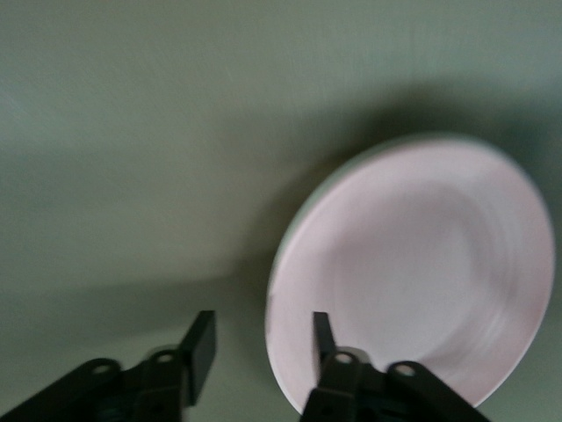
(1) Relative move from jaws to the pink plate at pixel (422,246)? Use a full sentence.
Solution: In the end effector's own frame, reaching the pink plate takes a move of 9.7 cm to the right, 3.8 cm up and 5.1 cm forward.
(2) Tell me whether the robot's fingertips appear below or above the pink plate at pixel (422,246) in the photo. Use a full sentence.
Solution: The robot's fingertips appear below the pink plate at pixel (422,246) in the photo.
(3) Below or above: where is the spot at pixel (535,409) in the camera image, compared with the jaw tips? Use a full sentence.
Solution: In the camera image, the spot at pixel (535,409) is below the jaw tips.
